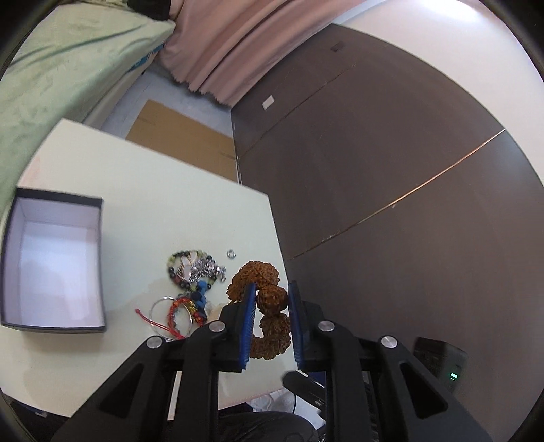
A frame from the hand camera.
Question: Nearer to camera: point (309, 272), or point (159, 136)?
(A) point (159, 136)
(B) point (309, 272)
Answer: (B)

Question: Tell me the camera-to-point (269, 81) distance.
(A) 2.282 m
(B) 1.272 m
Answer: (B)

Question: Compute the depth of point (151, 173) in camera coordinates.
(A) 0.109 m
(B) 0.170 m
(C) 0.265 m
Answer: (C)

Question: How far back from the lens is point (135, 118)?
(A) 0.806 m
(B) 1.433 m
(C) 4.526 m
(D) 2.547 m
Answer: (A)

